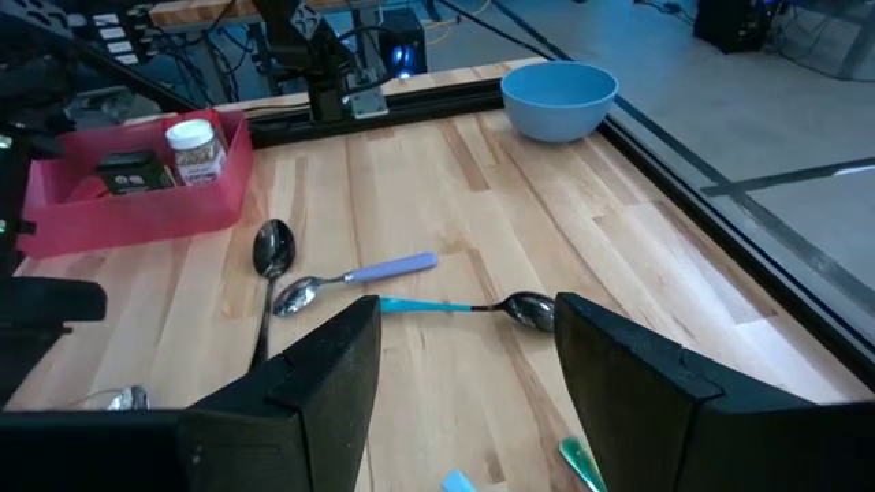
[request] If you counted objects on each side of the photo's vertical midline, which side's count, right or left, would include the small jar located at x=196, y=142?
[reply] Left.
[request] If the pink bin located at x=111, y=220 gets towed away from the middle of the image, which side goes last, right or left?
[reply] Right.
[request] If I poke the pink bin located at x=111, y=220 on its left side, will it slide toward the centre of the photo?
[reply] Yes.
